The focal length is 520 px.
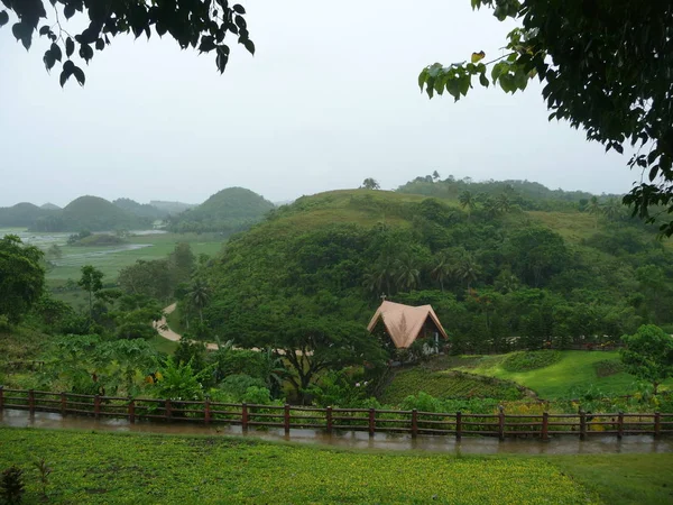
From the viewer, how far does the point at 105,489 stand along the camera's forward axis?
22.6 ft

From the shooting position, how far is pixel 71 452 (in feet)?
27.7

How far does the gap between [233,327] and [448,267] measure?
24.4 metres

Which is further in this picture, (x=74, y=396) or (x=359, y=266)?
(x=359, y=266)

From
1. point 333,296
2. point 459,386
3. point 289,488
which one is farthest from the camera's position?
point 333,296

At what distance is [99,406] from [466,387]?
1929cm

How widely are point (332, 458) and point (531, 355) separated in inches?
924

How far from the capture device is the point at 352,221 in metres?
69.7

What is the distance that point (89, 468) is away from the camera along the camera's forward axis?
7.68 meters

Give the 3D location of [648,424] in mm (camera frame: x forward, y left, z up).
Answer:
(10000, -5951, -3280)

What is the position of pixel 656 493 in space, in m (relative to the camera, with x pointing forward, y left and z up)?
(7.12, -4.34, -3.26)

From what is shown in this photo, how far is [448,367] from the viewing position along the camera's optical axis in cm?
3170

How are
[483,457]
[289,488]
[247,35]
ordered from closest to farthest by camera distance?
[247,35] → [289,488] → [483,457]

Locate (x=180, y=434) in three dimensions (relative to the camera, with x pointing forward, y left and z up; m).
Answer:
(9.69, 2.89, -3.36)

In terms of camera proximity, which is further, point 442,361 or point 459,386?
point 442,361

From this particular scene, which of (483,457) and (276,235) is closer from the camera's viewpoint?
(483,457)

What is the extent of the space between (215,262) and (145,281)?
867 centimetres

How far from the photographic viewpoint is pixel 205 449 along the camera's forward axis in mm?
8844

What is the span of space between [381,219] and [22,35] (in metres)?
68.9

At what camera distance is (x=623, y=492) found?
7.11 m

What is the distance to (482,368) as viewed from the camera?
28.9 metres

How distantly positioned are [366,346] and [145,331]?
15105 millimetres

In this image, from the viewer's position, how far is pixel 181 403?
10516 millimetres
